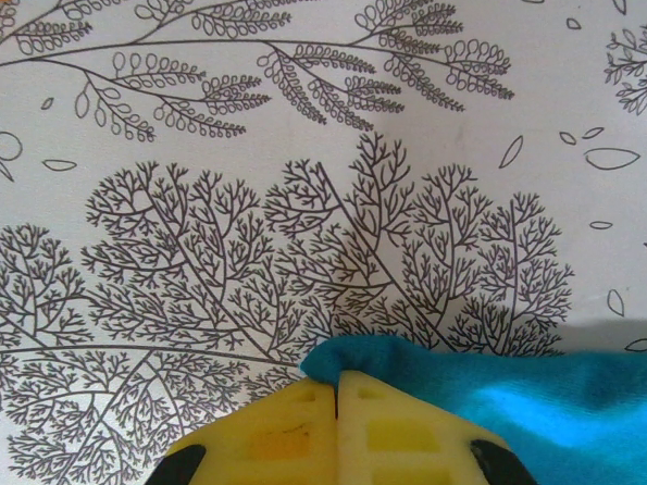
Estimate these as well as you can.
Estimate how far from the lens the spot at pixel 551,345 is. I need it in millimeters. Roughly 94 mm.
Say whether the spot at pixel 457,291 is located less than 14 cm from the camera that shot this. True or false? True
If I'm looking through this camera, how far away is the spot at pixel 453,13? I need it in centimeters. About 8.1 cm from the camera.
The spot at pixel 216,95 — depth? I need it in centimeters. Looks like 8.4 cm.
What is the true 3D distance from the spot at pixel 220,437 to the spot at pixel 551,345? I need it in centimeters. Roughly 7.3 cm.
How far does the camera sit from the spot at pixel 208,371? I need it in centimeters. Looks like 9.5 cm.
